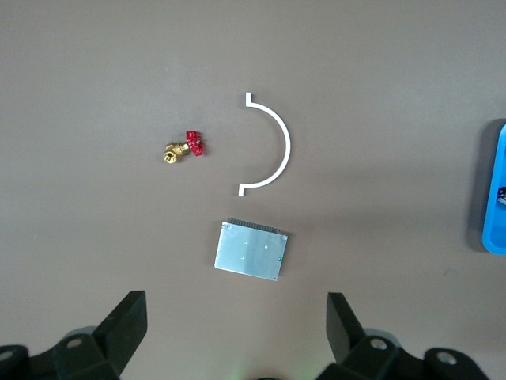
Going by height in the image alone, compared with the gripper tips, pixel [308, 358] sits lower.
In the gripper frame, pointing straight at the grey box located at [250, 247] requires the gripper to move down.
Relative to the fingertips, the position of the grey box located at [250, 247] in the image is higher.
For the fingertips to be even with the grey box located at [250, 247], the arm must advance 17 inches.
